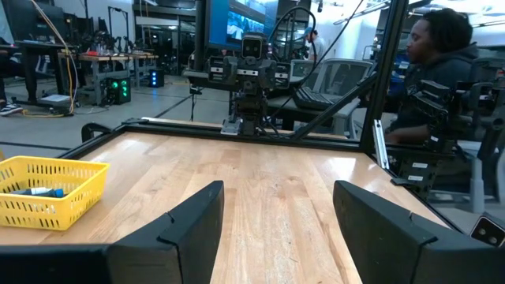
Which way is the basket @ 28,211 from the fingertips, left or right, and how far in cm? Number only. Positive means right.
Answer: -29.6
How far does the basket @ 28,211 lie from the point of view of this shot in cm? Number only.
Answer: 31.9
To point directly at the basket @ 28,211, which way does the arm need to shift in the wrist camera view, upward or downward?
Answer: down
